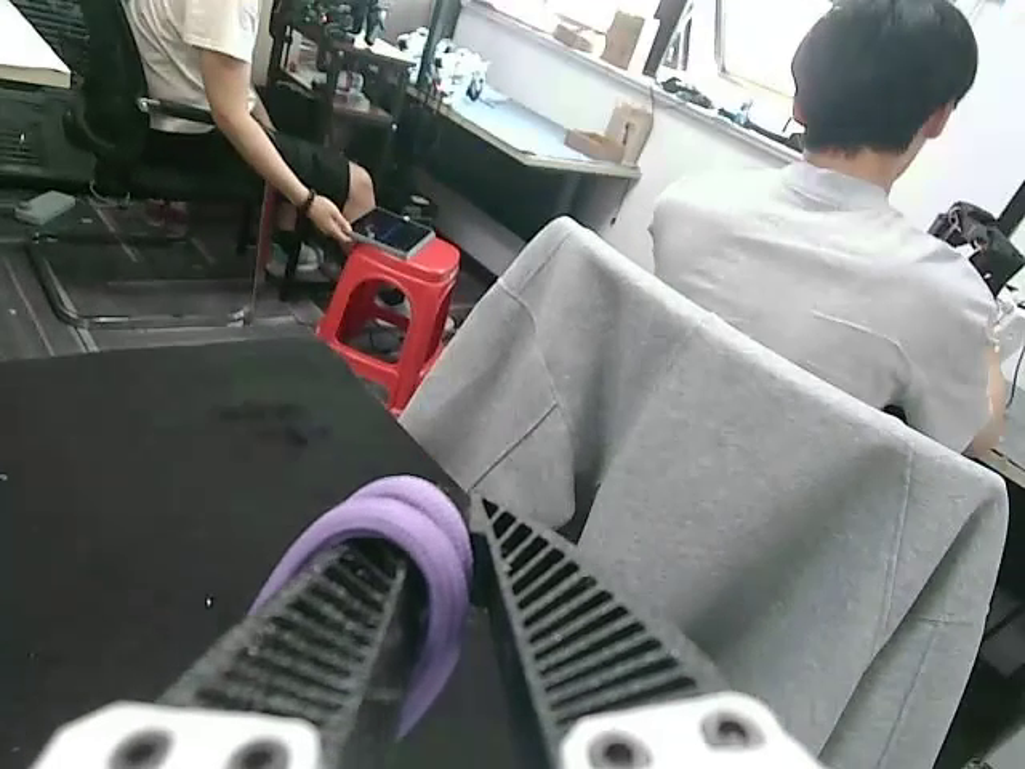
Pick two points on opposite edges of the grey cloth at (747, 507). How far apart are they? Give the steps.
Real size: about 54.0 cm
Edge pixels: (471, 317), (971, 661)
Size in pixels = sqrt((971 - 471)^2 + (661 - 317)^2) = 607 px
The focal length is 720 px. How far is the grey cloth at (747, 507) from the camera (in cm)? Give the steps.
Distance from the camera = focal length * real size / size in pixels = 720 * 54.0 / 607 = 64.1 cm
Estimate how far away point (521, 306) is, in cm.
73.8
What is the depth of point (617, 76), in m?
2.767
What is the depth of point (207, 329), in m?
1.960
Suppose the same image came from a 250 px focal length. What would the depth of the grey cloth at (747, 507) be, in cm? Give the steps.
Distance from the camera = focal length * real size / size in pixels = 250 * 54.0 / 607 = 22.2 cm
